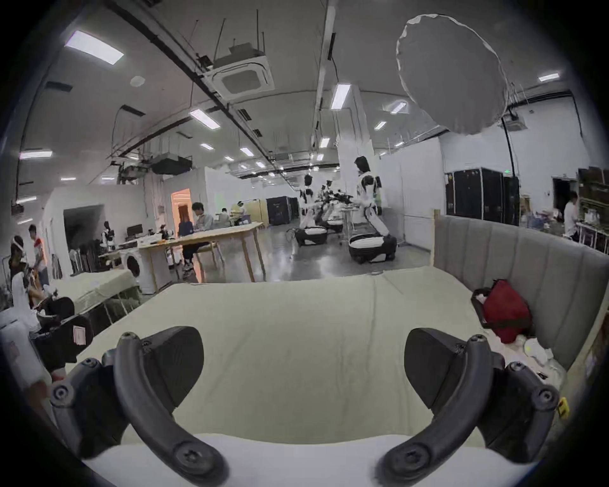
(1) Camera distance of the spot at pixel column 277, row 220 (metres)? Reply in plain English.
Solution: Close to 7.91 m.
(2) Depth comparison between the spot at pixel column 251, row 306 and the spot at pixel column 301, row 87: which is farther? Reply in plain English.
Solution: The spot at pixel column 301, row 87 is further away.
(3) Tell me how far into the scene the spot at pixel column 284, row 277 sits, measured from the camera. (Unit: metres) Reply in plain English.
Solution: Close to 2.41 m.
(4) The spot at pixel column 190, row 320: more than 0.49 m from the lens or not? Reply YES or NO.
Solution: YES
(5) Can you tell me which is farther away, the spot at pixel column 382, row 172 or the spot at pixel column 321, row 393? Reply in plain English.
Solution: I think the spot at pixel column 382, row 172.
